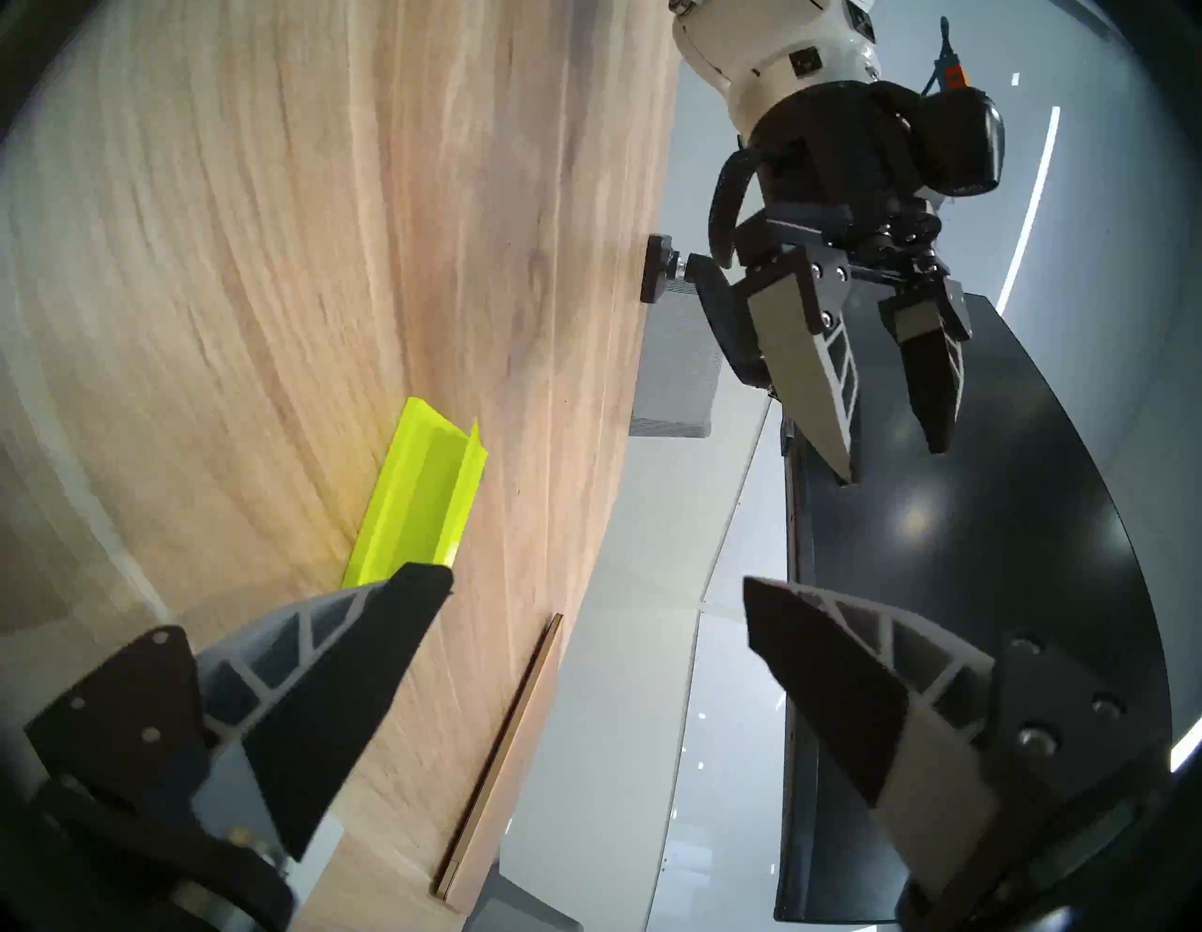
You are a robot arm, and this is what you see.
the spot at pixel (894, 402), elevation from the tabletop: 325 mm.
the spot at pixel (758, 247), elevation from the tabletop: 113 mm.
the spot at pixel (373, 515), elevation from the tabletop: 0 mm.
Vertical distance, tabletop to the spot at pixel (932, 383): 223 mm.
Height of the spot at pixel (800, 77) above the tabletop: 121 mm.
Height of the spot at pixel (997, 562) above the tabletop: 384 mm.
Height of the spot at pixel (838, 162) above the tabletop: 141 mm.
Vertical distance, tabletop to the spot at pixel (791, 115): 119 mm.
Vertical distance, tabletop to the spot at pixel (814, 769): 226 mm.
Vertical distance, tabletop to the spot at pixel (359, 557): 0 mm.
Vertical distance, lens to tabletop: 100 mm.
